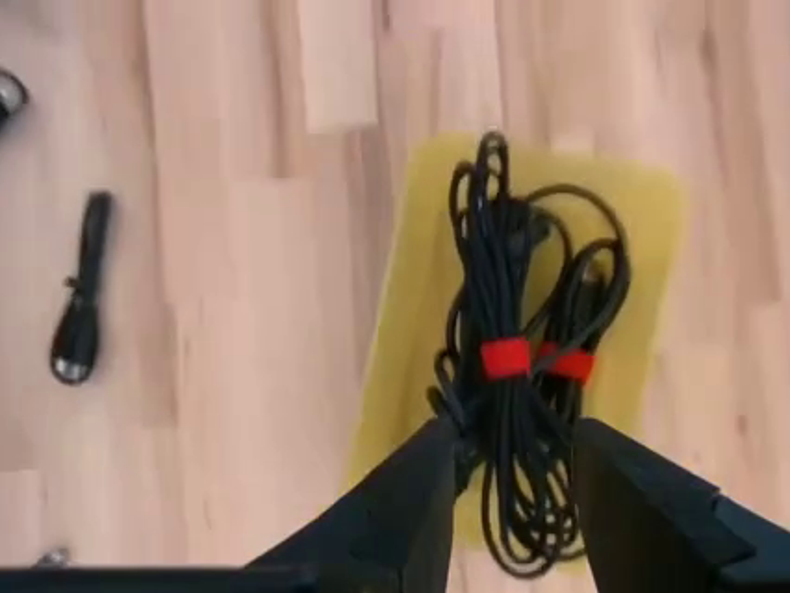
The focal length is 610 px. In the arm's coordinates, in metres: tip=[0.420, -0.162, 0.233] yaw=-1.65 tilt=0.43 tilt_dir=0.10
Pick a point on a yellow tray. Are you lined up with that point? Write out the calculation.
Yellow tray: at (644, 221)
Where the gripper would land: (515, 399)
Error right in the image ≈ 0.073 m
Error up in the image ≈ 0.097 m
Image right, in the arm's axes = (cos(yaw), sin(yaw)) = (cos(-1.65), sin(-1.65)) = (-0.079, -0.997)
Image up, in the arm's axes = (-sin(yaw), cos(yaw)) = (0.997, -0.079)
Move = error right × image right + error up × image up = 0.073 × (-0.079, -0.997) + 0.097 × (0.997, -0.079) = (0.091, -0.080) m
Goal = tip + move = (0.420, -0.162) + (0.091, -0.080) = (0.511, -0.242) m
Length of the move = √(0.091² + (-0.080)²) = 0.121 m
Lined up (within 0.02 m)? 0.121 ≥ 0.02, so no
